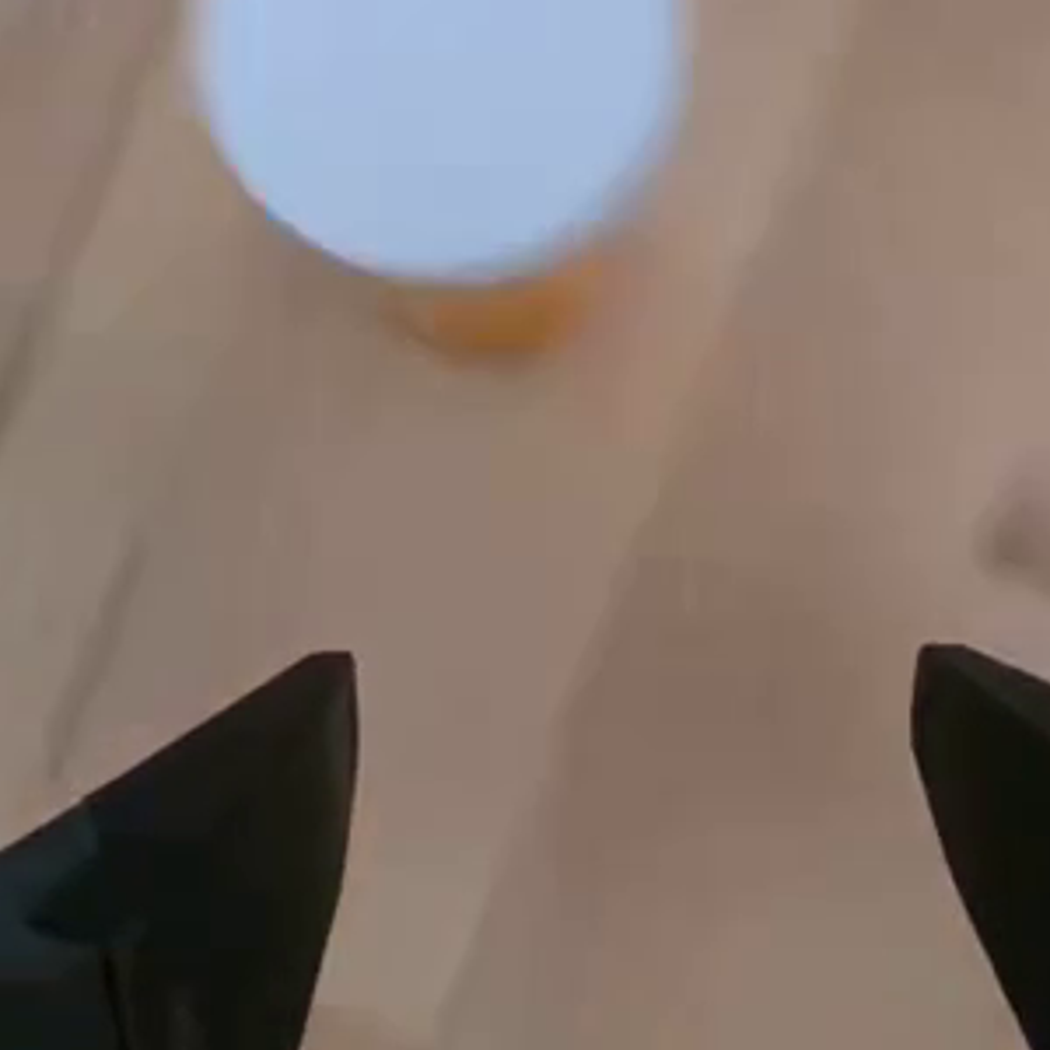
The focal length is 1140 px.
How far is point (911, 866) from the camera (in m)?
0.167
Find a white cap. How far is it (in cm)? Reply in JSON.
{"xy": [442, 22], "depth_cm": 10.0}
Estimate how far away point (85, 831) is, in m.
0.069
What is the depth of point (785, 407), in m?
0.167
